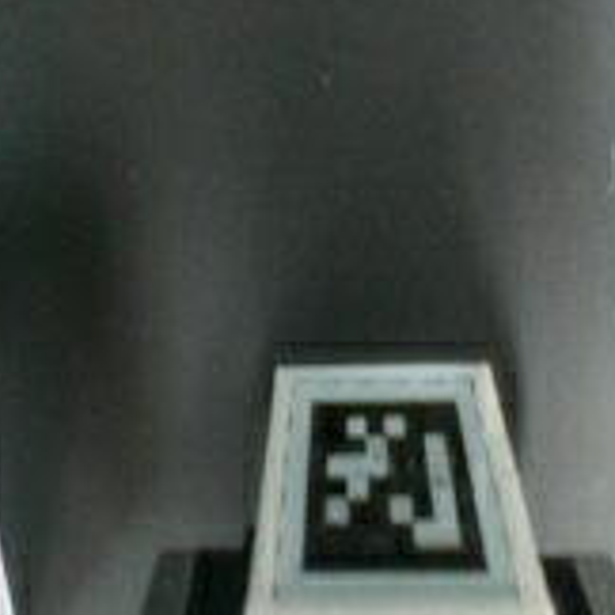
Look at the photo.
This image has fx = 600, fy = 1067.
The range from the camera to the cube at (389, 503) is 0.066 metres.
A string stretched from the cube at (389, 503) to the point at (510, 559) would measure 0.013 metres.
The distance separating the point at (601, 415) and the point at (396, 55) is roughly 0.043 metres.
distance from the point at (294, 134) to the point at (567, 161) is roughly 0.036 metres
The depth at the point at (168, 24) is 0.076 metres.
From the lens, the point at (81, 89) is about 0.079 metres away.
